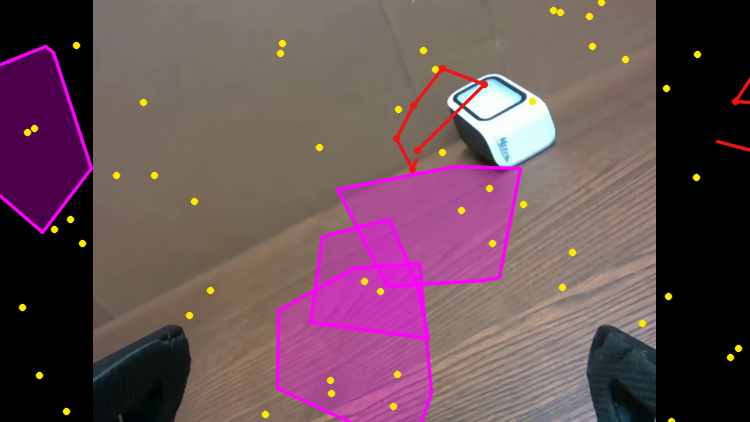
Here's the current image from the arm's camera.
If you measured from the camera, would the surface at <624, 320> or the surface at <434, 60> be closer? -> the surface at <624, 320>
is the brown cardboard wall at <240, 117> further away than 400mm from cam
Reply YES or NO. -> YES
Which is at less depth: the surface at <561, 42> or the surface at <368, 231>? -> the surface at <368, 231>
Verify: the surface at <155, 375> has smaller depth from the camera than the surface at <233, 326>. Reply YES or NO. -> YES
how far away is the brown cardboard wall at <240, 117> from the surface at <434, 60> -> 309mm
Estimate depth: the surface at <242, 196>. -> 630mm
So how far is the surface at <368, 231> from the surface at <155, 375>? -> 433mm
